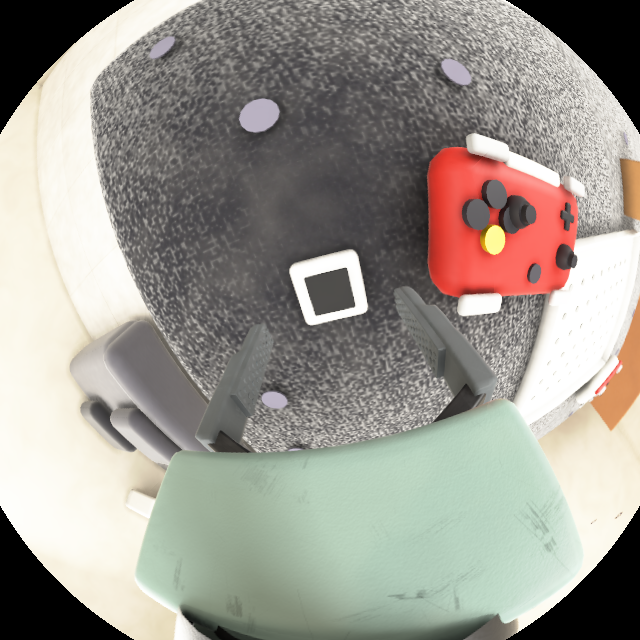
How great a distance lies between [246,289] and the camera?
0.171 m

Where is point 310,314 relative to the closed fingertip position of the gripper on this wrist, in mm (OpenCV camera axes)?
(-14, -2, 33)

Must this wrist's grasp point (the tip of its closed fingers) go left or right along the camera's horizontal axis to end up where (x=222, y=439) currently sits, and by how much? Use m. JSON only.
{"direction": "left", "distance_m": 0.041}

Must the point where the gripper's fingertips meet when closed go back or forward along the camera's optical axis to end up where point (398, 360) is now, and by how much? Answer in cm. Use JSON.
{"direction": "forward", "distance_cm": 7.1}

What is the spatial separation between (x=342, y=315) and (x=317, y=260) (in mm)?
46

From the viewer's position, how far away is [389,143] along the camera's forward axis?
0.116 metres

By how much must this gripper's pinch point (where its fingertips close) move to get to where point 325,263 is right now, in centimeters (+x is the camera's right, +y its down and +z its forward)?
(-0.3, -3.7, 1.5)

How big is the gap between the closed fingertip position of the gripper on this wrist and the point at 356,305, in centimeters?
3.7

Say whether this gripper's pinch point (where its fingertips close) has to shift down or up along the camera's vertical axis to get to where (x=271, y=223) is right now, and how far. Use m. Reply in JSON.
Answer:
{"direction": "up", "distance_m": 0.067}

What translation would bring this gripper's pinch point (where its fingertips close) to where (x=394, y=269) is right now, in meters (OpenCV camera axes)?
(0.051, -0.037, 0.028)

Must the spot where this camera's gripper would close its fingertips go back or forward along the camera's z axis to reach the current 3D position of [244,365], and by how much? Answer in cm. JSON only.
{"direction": "back", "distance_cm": 3.4}

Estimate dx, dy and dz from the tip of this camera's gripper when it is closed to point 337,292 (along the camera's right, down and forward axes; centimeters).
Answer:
(0.6, -1.7, 2.2)

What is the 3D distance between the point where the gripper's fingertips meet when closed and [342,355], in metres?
0.077

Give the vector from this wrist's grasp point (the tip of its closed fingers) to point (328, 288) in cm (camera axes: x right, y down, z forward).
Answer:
(-0.1, -2.0, 2.0)

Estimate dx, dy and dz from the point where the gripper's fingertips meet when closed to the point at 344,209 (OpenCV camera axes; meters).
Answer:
(0.010, -0.075, 0.007)

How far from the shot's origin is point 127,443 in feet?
3.112

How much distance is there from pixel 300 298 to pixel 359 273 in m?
0.046

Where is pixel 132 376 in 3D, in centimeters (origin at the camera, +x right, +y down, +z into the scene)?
(-89.0, 26.8, 77.2)

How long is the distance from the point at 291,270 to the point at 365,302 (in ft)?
0.195

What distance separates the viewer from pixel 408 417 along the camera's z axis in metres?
0.253
